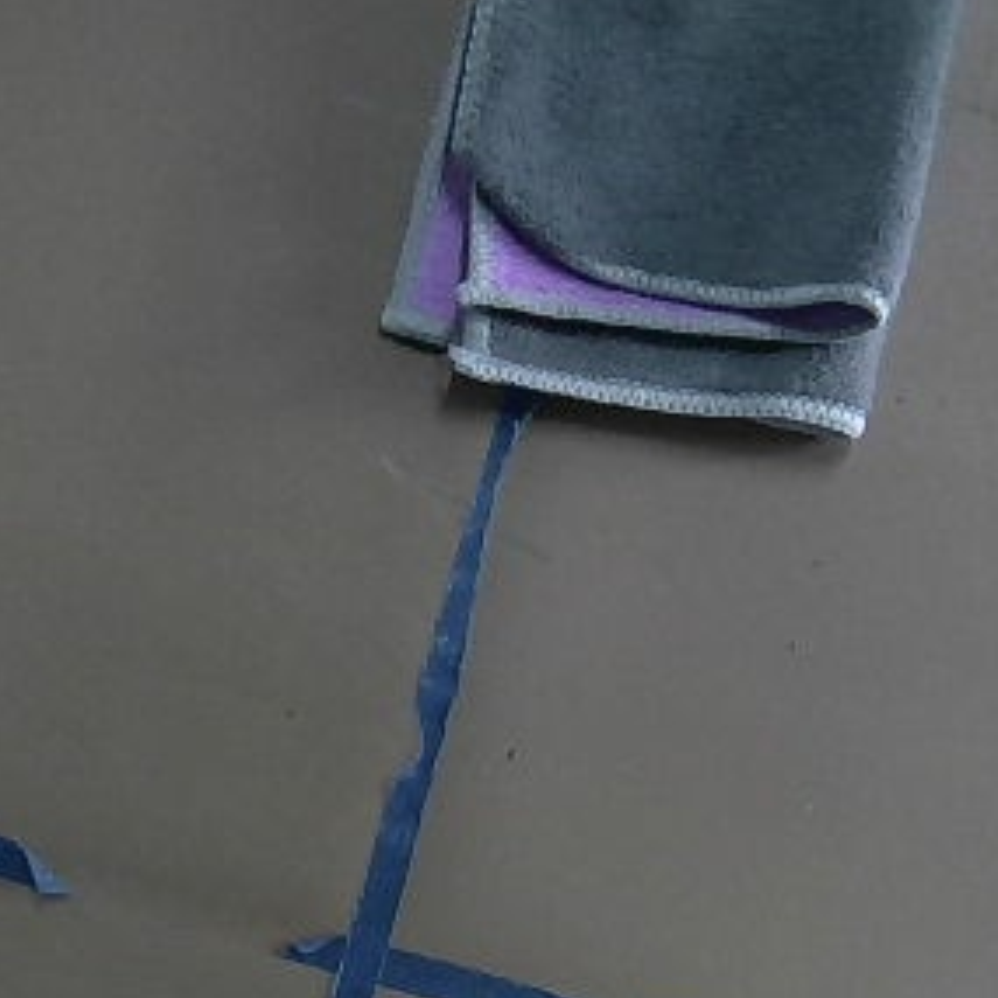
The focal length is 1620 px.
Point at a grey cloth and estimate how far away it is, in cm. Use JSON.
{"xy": [691, 110], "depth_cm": 39.3}
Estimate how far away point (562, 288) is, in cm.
39.1
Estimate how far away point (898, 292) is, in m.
0.375
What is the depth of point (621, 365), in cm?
39.3
